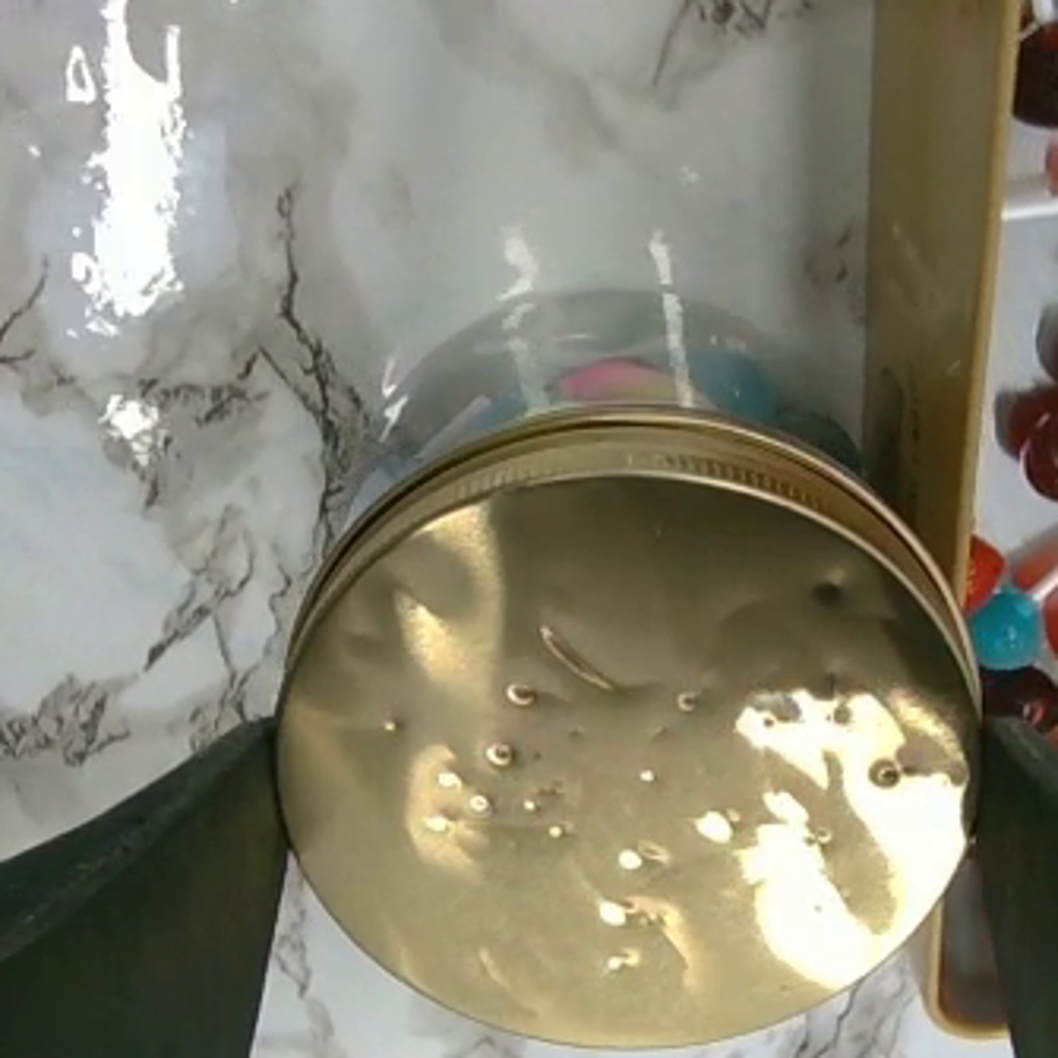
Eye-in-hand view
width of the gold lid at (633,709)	8 centimetres.
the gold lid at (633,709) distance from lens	14 centimetres.
